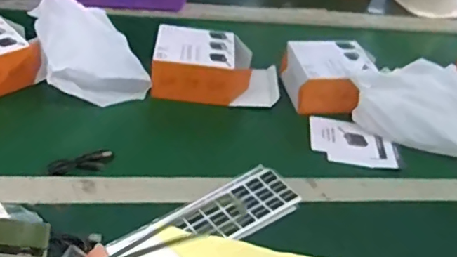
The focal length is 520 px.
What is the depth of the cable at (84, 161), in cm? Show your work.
Edge pixels: (47, 173), (114, 156)
Real size ≈ 8.1 cm
Apparent size = √((114 − 47)² + (173 − 156)²) = 69 px
Depth = focal length × real size / apparent size = 520 × 8.1 / 69 = 61.0 cm
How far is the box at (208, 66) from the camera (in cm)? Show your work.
Edge pixels: (152, 60), (277, 75)
Real size ≈ 18.1 cm
Apparent size = √((277 − 152)² + (75 − 60)²) = 126 px
Depth = focal length × real size / apparent size = 520 × 18.1 / 126 = 74.7 cm
